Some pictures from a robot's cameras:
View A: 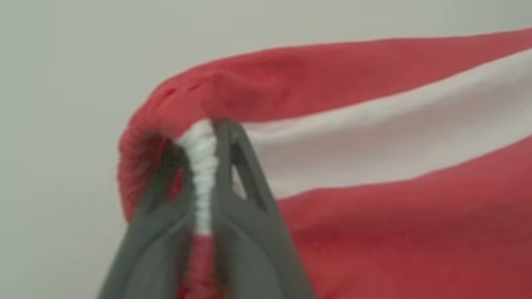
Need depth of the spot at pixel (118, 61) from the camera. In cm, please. 29.4
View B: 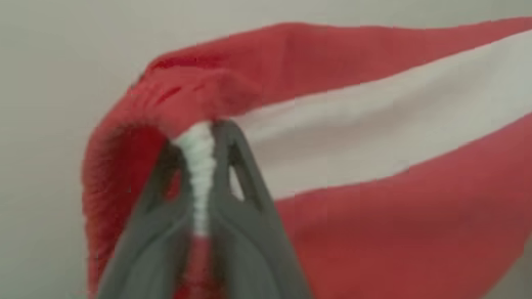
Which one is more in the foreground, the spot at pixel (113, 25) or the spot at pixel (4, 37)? spot at pixel (4, 37)
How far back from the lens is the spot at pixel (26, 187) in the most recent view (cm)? 31.2
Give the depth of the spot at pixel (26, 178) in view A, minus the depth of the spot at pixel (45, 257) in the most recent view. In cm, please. -7.3
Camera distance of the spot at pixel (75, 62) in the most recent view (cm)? 29.8
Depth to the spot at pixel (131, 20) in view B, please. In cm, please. 31.0
